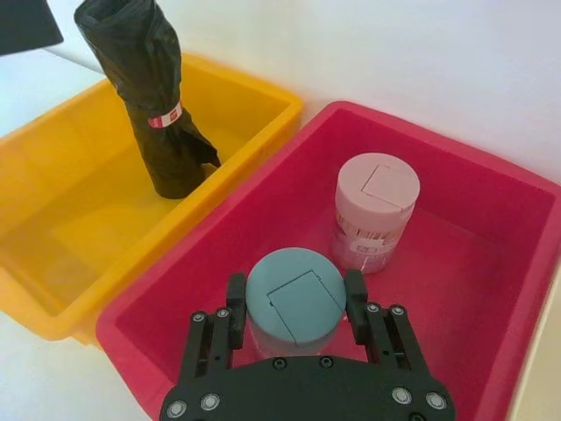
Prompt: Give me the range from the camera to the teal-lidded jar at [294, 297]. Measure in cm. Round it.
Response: around 17cm

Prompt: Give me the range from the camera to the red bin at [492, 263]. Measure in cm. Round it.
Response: around 26cm

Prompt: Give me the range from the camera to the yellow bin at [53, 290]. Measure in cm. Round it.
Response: around 26cm

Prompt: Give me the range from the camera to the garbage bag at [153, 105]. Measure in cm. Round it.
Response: around 23cm

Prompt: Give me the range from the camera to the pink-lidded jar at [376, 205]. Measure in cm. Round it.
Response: around 20cm

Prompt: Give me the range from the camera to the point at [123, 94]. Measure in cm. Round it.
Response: around 22cm

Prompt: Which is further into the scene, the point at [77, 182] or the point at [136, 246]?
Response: the point at [77, 182]

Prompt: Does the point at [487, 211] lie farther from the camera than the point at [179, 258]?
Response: yes

